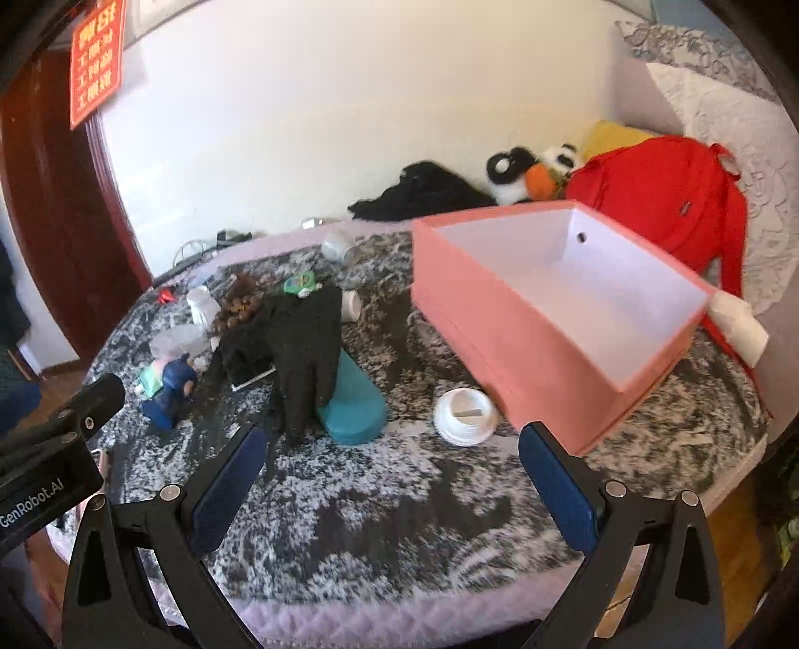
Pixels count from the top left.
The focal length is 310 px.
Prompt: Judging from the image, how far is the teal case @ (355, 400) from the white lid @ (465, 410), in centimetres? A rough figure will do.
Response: 11 centimetres

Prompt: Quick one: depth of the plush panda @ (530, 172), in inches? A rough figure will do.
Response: I'd estimate 24 inches.

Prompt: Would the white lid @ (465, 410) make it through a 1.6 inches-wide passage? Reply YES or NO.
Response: NO.

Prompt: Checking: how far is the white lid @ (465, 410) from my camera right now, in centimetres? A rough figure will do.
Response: Maybe 30 centimetres.

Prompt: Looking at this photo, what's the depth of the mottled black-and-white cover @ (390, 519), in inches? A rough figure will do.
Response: It's roughly 9 inches from the lens.

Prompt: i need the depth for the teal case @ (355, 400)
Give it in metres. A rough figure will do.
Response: Depth: 0.30 metres.

